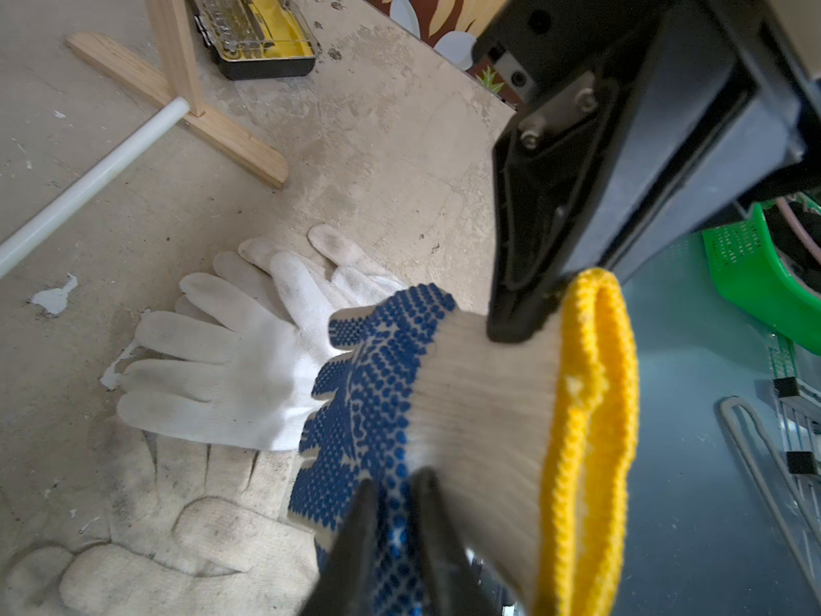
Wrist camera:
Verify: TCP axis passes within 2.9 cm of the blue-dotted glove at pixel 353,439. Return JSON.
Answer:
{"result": true}
